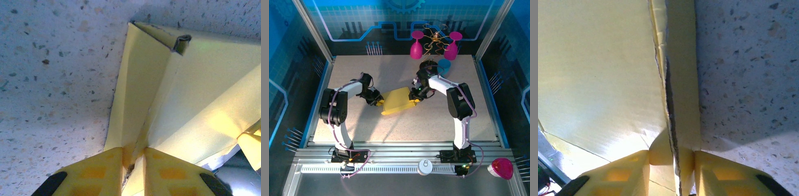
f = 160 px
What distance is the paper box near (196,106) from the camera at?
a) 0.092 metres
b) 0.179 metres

a)

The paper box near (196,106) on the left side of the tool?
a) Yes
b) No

b)

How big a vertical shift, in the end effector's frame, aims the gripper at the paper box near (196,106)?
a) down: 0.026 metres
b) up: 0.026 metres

b)

